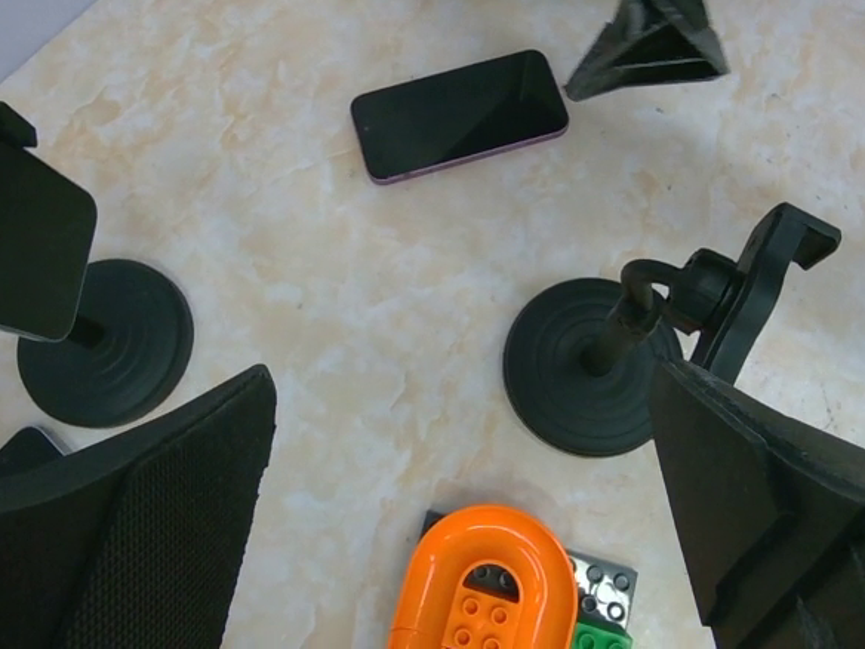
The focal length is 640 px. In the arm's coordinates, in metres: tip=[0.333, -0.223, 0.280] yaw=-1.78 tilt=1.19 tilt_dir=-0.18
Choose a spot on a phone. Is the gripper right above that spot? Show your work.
Phone: at (448, 119)
Going straight down, the gripper lands at: (499, 459)
Offset right in the picture ≈ -0.034 m
Offset up in the picture ≈ 0.231 m
Picture right, in the arm's axes = (cos(yaw), sin(yaw)) = (cos(-1.78), sin(-1.78)) = (-0.208, -0.978)
Picture up, in the arm's axes = (-sin(yaw), cos(yaw)) = (0.978, -0.208)
Move = offset right × picture right + offset up × picture up = -0.034 × (-0.208, -0.978) + 0.231 × (0.978, -0.208) = (0.233, -0.015) m
Goal = tip + move = (0.333, -0.223) + (0.233, -0.015) = (0.566, -0.238) m
Length of the move = √(0.233² + (-0.015)²) = 0.233 m
Lined up (within 0.02 m)? 0.233 ≥ 0.02, so no
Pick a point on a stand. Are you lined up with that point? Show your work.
Stand: at (570, 363)
Going straight down, the gripper lands at: (499, 459)
Offset right in the picture ≈ 0.045 m
Offset up in the picture ≈ 0.056 m
Picture right, in the arm's axes = (cos(yaw), sin(yaw)) = (cos(-1.78), sin(-1.78)) = (-0.208, -0.978)
Picture up, in the arm's axes = (-sin(yaw), cos(yaw)) = (0.978, -0.208)
Move = offset right × picture right + offset up × picture up = 0.045 × (-0.208, -0.978) + 0.056 × (0.978, -0.208) = (0.045, -0.056) m
Goal = tip + move = (0.333, -0.223) + (0.045, -0.056) = (0.378, -0.279) m
Length of the move = √(0.045² + (-0.056)²) = 0.072 m
Lined up (within 0.02 m)? 0.072 ≥ 0.02, so no
